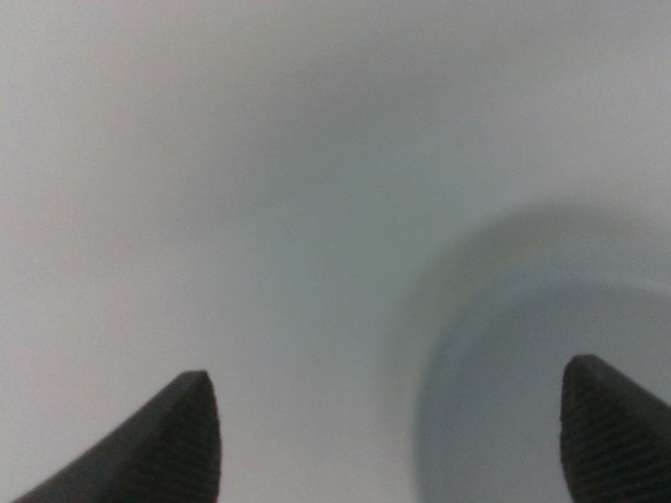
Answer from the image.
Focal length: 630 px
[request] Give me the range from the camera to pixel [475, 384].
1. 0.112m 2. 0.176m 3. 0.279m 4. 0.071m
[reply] 3
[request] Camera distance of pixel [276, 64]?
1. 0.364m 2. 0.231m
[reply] 1
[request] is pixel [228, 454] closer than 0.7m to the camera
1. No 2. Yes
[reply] 2
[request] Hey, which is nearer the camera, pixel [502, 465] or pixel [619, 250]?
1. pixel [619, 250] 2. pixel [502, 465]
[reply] 2
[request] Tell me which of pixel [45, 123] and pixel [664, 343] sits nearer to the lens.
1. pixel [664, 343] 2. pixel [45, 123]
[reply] 1
